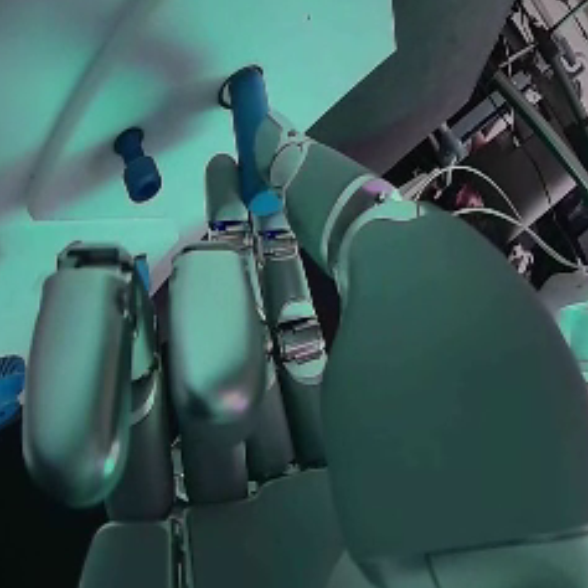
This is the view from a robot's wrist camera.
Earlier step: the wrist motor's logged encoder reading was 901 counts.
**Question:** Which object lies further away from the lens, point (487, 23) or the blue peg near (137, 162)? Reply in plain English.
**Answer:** Point (487, 23) is the farther one.

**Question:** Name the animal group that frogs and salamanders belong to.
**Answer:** Amphibians

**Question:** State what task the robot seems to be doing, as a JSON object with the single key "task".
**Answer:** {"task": "inserting a peg into a hole in a board or pulling it out"}

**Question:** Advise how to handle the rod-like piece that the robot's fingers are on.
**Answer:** Grip it firmly and keep it aligned with the hole.

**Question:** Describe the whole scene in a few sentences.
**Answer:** A robotic hand with jointed grey fingers and a large thumb reaches towards a pale, green-tinted surface. The thumb and a fingertip are at a blue rod-like piece by a round hole, and another blue piece sticks out of the surface nearby. Cables and other equipment are visible in the dark background on the right.

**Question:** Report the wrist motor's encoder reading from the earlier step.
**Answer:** 901 counts

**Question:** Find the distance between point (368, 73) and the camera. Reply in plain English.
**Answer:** Somewhere near 8.6 inches.

